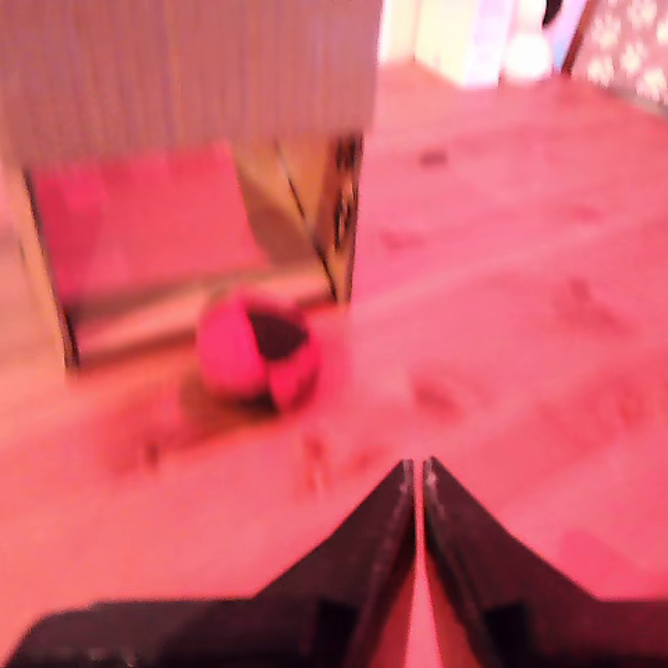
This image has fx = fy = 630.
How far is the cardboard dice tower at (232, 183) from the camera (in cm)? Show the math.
Physical size ≈ 15.7 cm
Edge pixels: (7, 183), (356, 183)
Apparent size = 356 − 7 = 349 px
Depth = focal length × physical size / apparent size = 630 × 15.7 / 349 = 28.3 cm
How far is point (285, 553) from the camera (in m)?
0.257
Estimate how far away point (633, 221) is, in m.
0.521
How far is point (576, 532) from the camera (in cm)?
27.9
